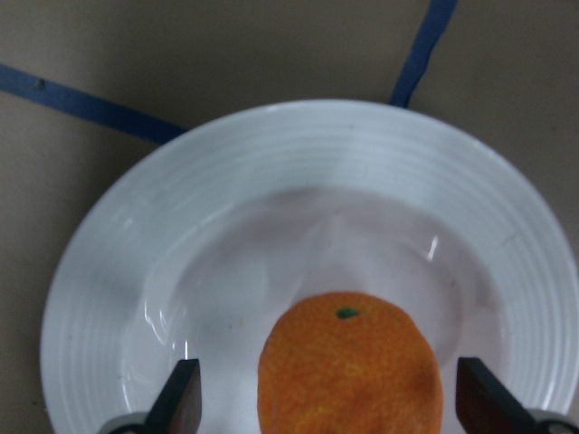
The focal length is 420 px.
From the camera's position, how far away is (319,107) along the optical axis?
0.502 feet

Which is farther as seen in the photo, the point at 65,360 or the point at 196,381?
the point at 65,360

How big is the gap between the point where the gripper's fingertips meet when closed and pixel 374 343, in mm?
21

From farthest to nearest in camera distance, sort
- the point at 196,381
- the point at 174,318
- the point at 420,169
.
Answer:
1. the point at 174,318
2. the point at 420,169
3. the point at 196,381

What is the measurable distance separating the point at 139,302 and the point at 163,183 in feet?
0.18

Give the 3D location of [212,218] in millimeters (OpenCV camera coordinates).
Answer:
(-33, 1, 170)

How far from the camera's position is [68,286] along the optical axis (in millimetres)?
162

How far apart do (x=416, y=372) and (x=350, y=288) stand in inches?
1.99

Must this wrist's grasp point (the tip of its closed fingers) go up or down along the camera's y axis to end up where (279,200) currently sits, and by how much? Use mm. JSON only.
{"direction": "up", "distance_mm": 65}

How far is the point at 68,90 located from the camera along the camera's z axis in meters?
0.17

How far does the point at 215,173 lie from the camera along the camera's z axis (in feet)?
0.52

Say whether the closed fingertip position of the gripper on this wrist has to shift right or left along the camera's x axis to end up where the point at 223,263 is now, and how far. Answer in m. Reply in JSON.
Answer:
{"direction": "left", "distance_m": 0.043}

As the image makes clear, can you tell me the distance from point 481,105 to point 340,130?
2.98 inches

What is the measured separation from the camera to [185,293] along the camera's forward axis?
18.5cm

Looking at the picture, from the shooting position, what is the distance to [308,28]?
6.88 inches

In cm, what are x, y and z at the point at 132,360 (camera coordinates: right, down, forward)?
(-7.1, 6.4, 18.4)

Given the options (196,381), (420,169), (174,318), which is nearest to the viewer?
(196,381)

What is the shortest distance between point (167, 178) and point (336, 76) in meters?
0.08

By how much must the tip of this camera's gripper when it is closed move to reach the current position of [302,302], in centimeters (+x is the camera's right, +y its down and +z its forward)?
(-0.8, -1.9, 3.0)

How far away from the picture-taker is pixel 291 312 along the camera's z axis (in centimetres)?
18.5

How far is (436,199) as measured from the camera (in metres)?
0.17

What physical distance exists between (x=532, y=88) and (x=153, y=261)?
182 mm

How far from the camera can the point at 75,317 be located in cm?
16.7

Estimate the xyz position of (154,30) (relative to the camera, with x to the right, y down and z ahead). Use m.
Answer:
(-0.057, -0.076, 0.171)

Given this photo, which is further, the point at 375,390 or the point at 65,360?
the point at 65,360

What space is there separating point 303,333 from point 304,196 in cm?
5.5

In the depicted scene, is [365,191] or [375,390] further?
[365,191]
